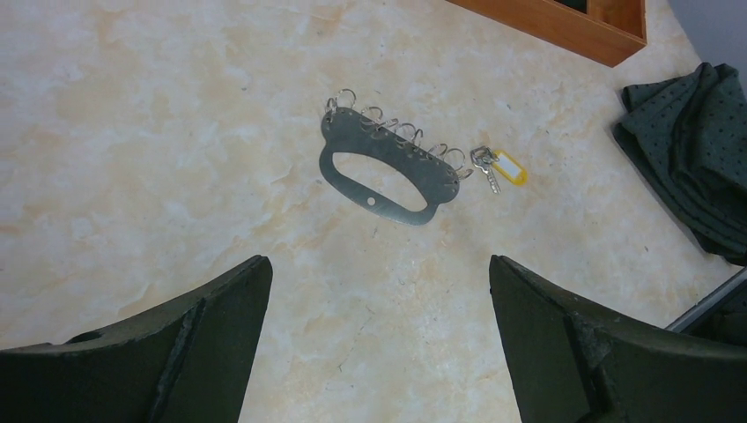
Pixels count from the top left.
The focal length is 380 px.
To bring the tool in line with the yellow tag at <506, 165>, nudge it right.
The forward offset of the yellow tag at <506, 165> from the gripper's fingertips along the tool axis is 225 mm.
